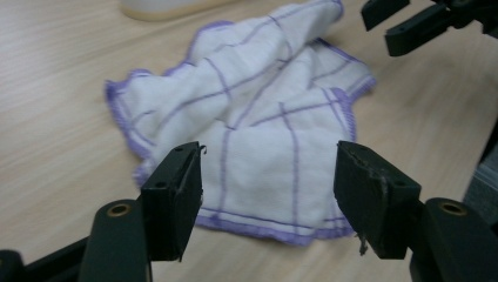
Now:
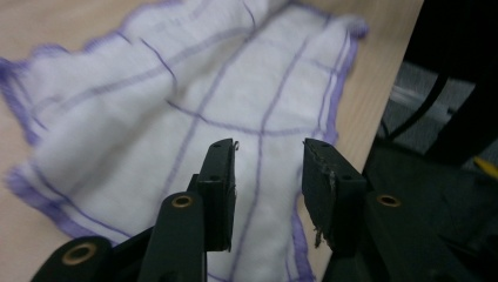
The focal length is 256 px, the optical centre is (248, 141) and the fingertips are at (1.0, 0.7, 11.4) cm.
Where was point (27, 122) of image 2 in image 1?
[129, 133]
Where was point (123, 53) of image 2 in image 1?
[195, 75]
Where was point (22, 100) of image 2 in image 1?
[124, 114]
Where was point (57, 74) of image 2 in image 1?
[148, 92]
